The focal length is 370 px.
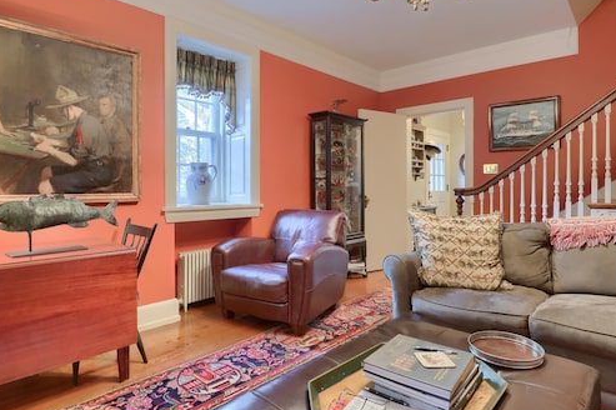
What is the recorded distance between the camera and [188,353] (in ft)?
7.94

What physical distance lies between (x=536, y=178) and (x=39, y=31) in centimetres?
469

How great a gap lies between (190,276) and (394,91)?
12.4ft

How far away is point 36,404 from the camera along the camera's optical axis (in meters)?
1.84

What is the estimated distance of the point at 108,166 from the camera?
261 cm

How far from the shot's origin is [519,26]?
3.83m

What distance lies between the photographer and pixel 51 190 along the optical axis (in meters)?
2.35

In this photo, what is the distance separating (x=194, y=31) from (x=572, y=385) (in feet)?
10.9

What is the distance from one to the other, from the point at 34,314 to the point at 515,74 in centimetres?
492

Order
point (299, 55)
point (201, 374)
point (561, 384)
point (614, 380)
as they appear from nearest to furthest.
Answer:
point (561, 384) < point (614, 380) < point (201, 374) < point (299, 55)

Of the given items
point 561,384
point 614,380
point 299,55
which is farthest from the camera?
point 299,55

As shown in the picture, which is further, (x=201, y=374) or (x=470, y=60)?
(x=470, y=60)

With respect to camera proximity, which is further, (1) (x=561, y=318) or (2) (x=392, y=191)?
(2) (x=392, y=191)

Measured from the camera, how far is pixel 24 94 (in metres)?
2.21

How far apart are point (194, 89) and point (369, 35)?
6.42 ft

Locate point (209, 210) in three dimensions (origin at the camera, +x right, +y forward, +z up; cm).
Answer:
(-89, 328, -5)

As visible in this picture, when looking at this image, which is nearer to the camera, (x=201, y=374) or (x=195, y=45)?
(x=201, y=374)

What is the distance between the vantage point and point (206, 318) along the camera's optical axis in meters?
3.08

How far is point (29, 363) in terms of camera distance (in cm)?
173

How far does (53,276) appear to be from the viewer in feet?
5.86

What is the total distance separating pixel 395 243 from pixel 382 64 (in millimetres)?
2410

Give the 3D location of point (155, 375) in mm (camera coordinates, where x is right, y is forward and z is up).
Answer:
(-877, 2123, -974)

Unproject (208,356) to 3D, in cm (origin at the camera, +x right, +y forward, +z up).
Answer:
(-64, 236, -96)
